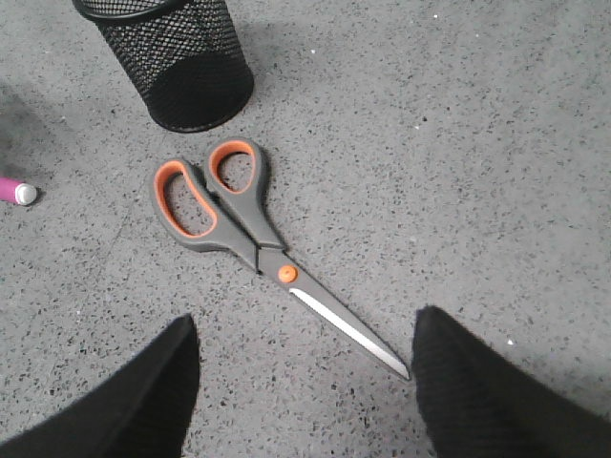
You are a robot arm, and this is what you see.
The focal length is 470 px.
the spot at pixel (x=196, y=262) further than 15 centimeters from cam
Yes
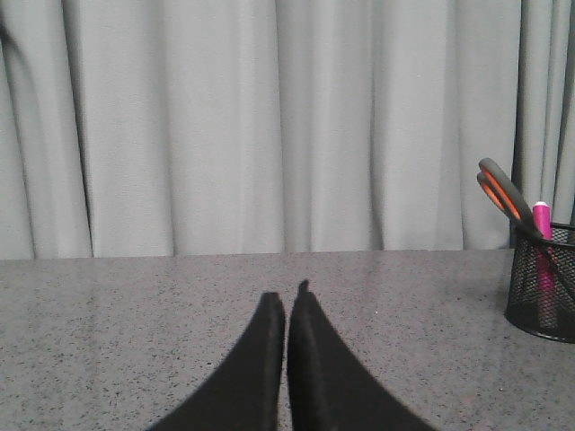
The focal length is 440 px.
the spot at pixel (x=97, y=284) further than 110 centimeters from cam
No
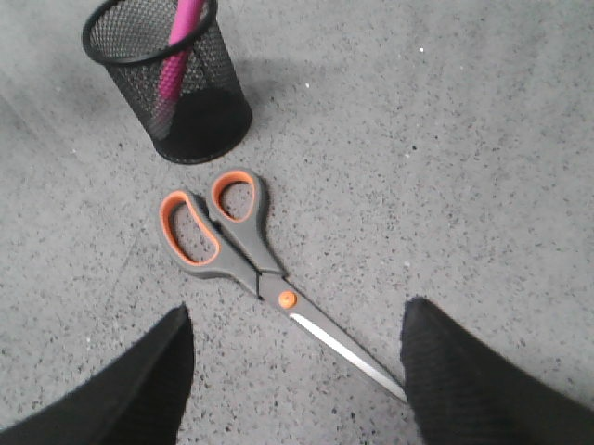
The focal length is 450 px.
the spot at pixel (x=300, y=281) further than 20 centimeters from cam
Yes
